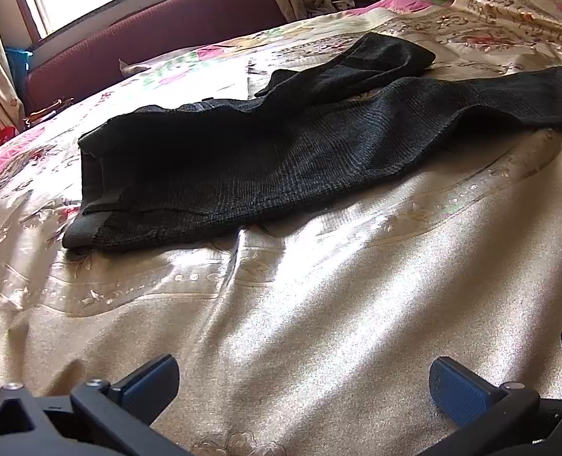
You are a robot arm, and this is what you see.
Does the photo show a floral satin bedspread? Write 1 for yes and 0 for no.
Answer: 1
Does the camera see the surface at <266, 282> from a shorter distance than the surface at <19, 76>? Write 1 for yes and 0 for no.
Answer: 1
